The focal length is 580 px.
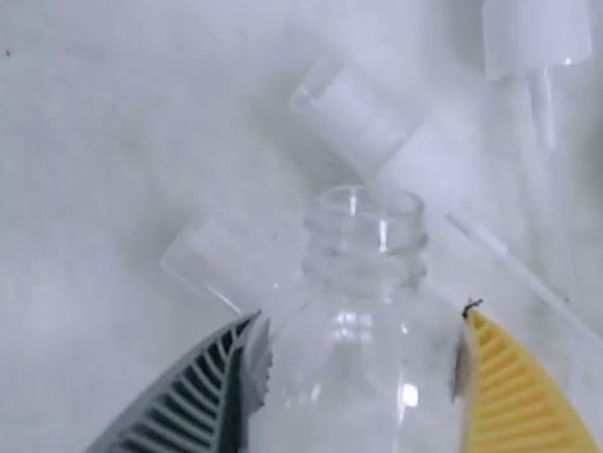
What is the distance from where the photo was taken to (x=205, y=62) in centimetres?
13.9

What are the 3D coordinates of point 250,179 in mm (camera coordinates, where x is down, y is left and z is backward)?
(-11, 12, -142)

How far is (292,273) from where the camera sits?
0.469ft

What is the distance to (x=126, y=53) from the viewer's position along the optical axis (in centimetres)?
14.0

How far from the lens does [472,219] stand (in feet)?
0.458

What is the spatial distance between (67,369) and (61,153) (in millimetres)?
54

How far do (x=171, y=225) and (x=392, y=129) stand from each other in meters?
0.059

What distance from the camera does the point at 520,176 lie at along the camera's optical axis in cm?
13.9

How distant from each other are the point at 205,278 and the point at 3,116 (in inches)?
2.39

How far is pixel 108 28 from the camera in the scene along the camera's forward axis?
0.140 meters

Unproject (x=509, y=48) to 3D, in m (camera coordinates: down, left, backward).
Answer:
(-0.041, -0.048, -0.132)

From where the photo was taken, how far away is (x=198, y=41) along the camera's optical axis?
139 mm

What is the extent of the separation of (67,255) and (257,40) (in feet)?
0.228

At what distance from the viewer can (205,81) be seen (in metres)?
0.140
